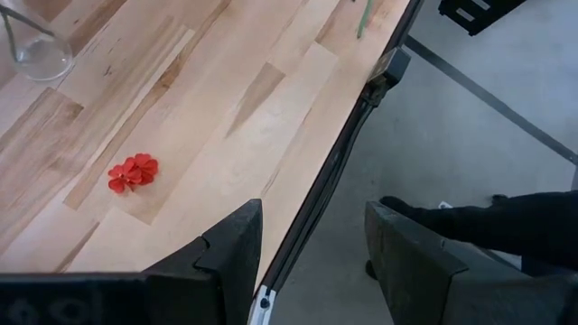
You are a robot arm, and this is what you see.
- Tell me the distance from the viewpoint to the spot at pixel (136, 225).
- Around 318 mm.
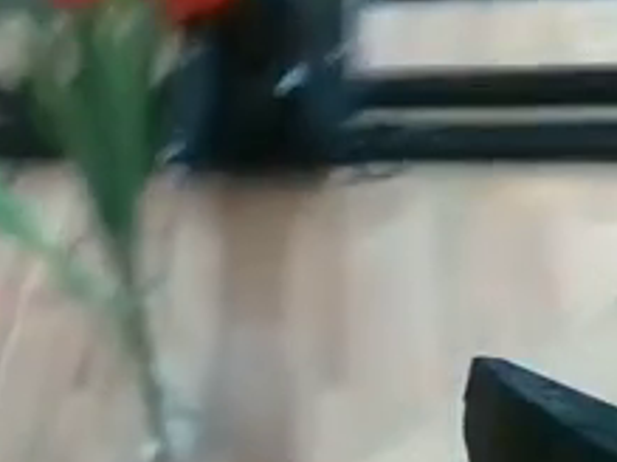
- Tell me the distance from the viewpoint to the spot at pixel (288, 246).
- Around 552 mm.
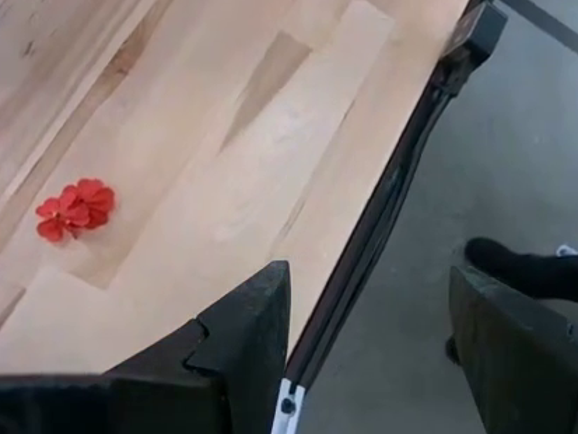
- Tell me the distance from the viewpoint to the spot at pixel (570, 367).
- Around 58 mm.
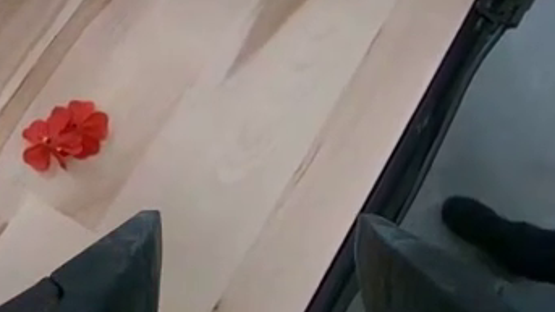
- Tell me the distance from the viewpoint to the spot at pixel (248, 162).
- Around 342 mm.
